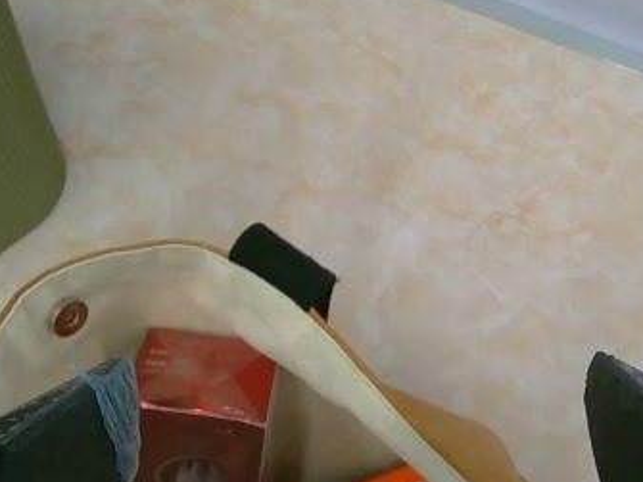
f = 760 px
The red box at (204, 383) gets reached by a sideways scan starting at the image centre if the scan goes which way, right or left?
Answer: left
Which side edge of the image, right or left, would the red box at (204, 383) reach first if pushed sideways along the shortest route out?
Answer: left
